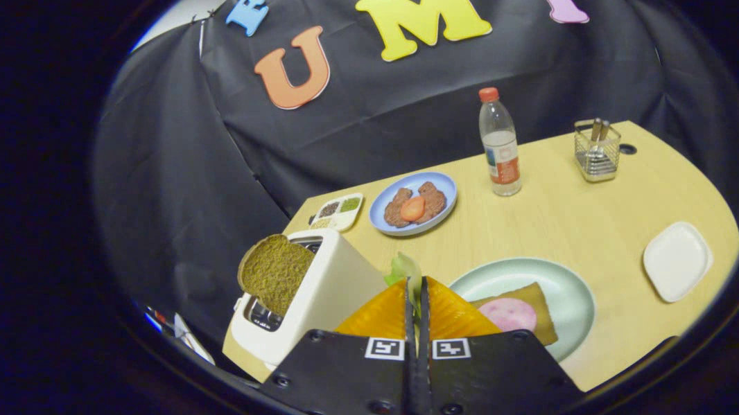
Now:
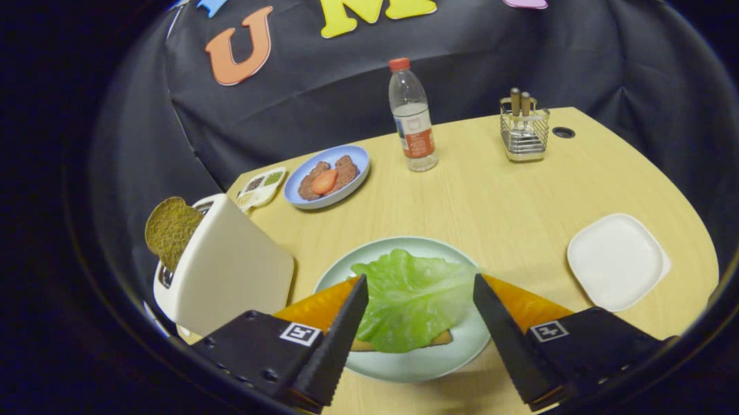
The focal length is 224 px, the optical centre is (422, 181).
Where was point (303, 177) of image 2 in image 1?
[386, 204]
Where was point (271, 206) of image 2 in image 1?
[354, 232]
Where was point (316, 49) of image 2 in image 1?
[378, 73]
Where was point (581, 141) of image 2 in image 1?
[643, 157]
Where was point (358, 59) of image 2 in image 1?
[425, 84]
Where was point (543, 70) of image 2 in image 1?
[595, 84]
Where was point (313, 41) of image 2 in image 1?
[374, 64]
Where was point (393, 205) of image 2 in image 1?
[489, 229]
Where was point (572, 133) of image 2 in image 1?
[634, 149]
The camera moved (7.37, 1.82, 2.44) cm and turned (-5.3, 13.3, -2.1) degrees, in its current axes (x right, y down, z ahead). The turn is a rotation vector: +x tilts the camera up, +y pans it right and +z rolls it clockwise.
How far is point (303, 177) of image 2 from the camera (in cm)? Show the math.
Match in image 1: (386, 204)
Lens distortion: too large to triangulate
Depth by eye ≈ 48.2 cm
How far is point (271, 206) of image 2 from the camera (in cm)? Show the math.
Match in image 1: (354, 232)
Lens distortion: too large to triangulate
Depth by eye ≈ 42.8 cm
